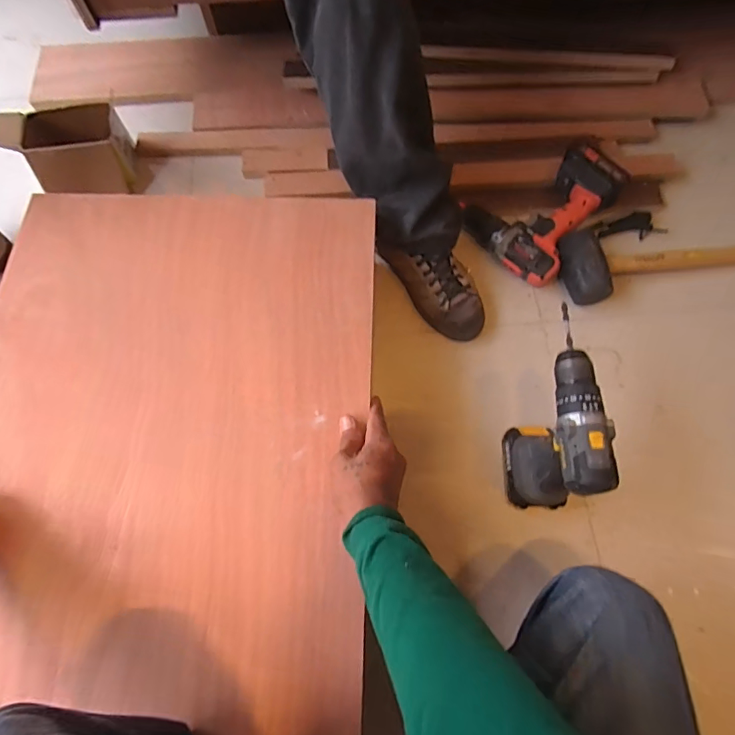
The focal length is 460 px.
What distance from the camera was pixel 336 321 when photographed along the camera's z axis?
1.924ft

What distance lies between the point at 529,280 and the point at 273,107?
589 mm

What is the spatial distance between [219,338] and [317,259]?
166 mm

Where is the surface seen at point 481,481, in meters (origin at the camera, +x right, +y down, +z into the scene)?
(0.167, 0.167, 0.671)

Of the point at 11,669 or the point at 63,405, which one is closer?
the point at 11,669

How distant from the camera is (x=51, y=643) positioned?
18.16 inches

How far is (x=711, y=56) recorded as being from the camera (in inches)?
35.10

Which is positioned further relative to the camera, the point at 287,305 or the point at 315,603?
the point at 287,305

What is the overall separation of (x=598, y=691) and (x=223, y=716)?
342mm

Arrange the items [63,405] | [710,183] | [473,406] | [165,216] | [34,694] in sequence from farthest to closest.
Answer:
1. [710,183]
2. [473,406]
3. [165,216]
4. [63,405]
5. [34,694]

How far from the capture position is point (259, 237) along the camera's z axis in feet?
2.07

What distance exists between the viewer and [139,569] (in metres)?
0.49

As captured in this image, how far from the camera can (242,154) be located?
85.7 cm

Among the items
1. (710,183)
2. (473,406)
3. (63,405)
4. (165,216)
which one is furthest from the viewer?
(710,183)

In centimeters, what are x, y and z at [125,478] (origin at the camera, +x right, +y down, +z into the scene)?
(-27.3, 12.6, 52.0)

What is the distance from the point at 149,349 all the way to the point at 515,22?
3.577ft

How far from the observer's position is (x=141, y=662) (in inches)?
18.02

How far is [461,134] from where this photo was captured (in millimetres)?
755

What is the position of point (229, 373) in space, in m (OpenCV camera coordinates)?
(-0.170, 0.008, 0.565)

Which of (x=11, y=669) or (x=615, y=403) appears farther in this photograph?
(x=615, y=403)

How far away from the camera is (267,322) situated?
0.59m

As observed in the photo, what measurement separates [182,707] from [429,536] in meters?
0.35

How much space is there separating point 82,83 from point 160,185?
0.27 metres
